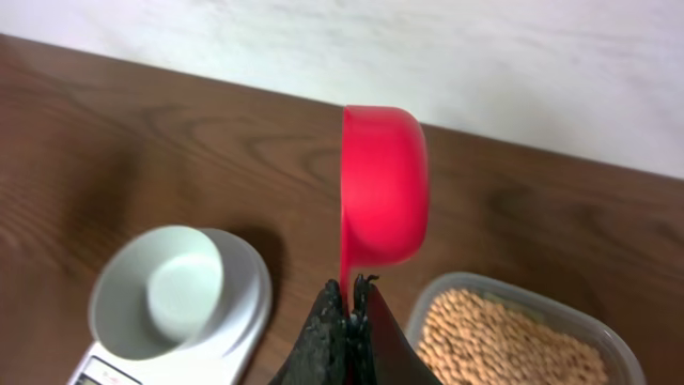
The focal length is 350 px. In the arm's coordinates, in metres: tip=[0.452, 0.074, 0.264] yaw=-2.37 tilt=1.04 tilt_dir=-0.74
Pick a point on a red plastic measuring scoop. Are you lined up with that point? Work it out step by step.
Red plastic measuring scoop: at (386, 191)
Spot straight below the gripper: below the picture
Error right in the picture ~ 0.014 m
Error up in the picture ~ 0.028 m
Picture right, in the arm's axes = (cos(yaw), sin(yaw)) = (cos(-2.37), sin(-2.37)) = (-0.717, -0.697)
Picture up, in the arm's axes = (-sin(yaw), cos(yaw)) = (0.697, -0.717)
Move = error right * picture right + error up * picture up = 0.014 * (-0.717, -0.697) + 0.028 * (0.697, -0.717) = (0.009, -0.030) m
New position = tip + move = (0.452, 0.074) + (0.009, -0.030) = (0.461, 0.044) m
Length of the move = sqrt(0.009**2 + (-0.030)**2) = 0.031 m
Lined up (within 0.02 m)? 0.031 >= 0.02, so no
